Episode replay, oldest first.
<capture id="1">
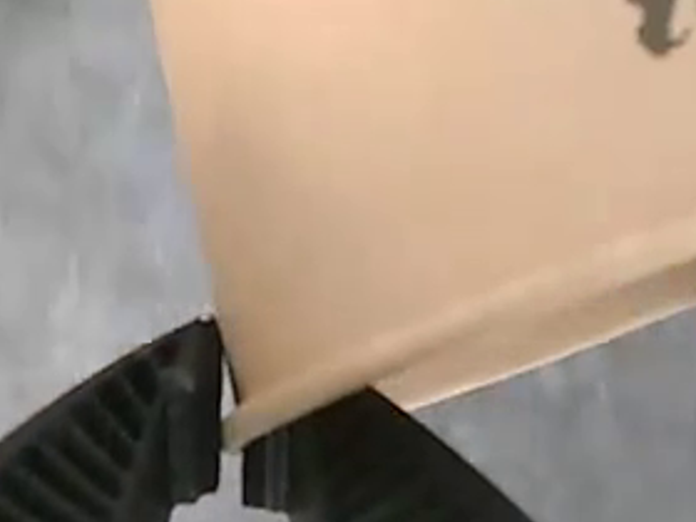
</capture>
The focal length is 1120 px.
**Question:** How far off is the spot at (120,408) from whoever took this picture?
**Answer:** 11 cm.

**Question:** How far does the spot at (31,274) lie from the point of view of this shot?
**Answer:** 22 cm.

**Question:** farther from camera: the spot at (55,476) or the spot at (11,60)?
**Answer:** The spot at (11,60).

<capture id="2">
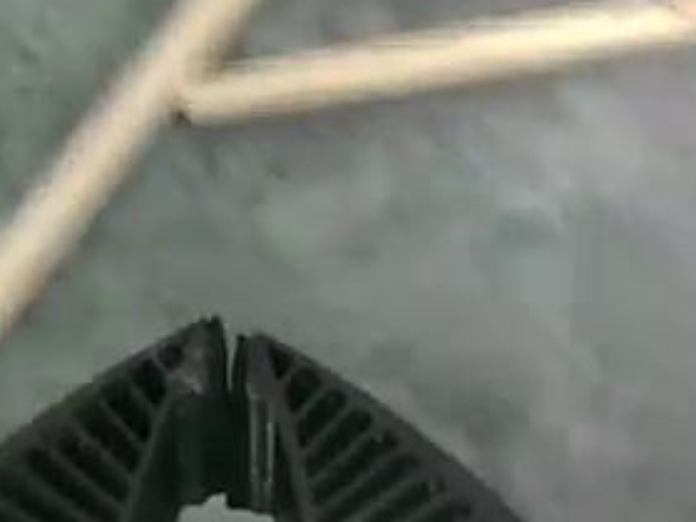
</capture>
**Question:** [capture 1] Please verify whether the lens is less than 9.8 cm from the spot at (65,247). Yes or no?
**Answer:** No.

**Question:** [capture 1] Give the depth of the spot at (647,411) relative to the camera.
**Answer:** 24 cm.

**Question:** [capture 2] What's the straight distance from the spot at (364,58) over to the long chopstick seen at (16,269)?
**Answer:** 6 cm.

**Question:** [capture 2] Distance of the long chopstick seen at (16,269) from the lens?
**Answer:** 17 cm.

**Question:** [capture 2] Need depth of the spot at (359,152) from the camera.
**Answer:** 18 cm.

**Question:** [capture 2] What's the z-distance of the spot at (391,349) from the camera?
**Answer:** 18 cm.

